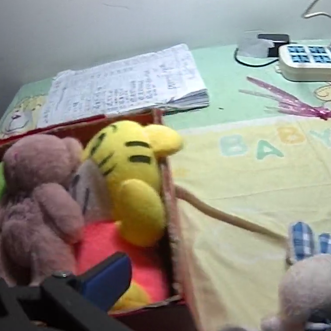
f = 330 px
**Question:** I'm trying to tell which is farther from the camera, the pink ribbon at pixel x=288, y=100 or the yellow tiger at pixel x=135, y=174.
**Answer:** the pink ribbon

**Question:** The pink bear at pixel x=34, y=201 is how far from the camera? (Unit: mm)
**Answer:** roughly 232 mm

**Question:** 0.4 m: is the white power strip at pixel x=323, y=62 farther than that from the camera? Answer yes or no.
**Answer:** yes

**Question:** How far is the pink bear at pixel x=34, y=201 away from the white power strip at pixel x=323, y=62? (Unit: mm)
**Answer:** roughly 503 mm

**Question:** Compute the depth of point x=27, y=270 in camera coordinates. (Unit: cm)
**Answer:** roughly 23 cm

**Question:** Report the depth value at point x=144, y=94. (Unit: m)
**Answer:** roughly 0.52 m

